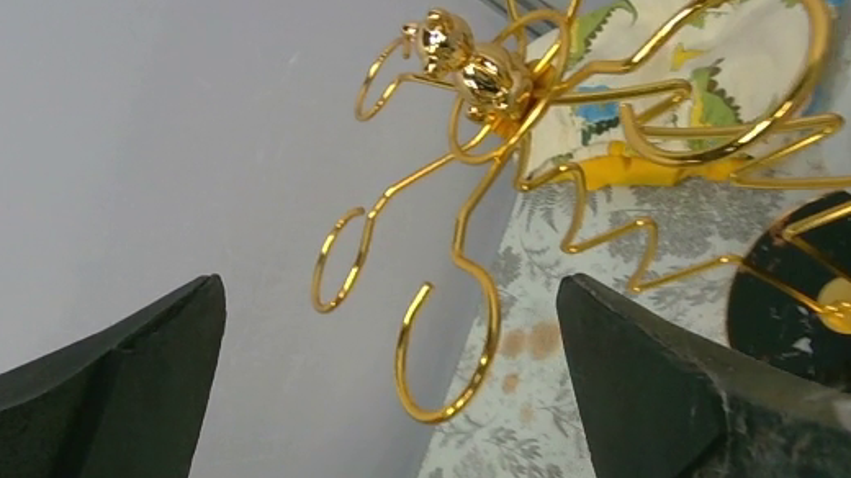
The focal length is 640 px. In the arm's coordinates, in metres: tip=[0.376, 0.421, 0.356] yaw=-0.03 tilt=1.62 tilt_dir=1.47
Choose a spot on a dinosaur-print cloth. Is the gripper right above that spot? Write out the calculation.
Dinosaur-print cloth: pixel (740, 54)
Where the gripper would land: below the picture
Offset right in the picture ≈ 0.043 m
Offset up in the picture ≈ 0.304 m
Picture right, in the arm's axes = (cos(yaw), sin(yaw)) = (cos(-0.03), sin(-0.03)) = (1.000, -0.030)
Picture up, in the arm's axes = (-sin(yaw), cos(yaw)) = (0.030, 1.000)
Move = offset right · picture right + offset up · picture up = 0.043 · (1.000, -0.030) + 0.304 · (0.030, 1.000) = (0.052, 0.303) m
New position = tip + move = (0.376, 0.421) + (0.052, 0.303) = (0.428, 0.724) m
Distance to move = √(0.052² + 0.303²) = 0.307 m
Lined up (within 0.02 m)? 0.307 ≥ 0.02, so no
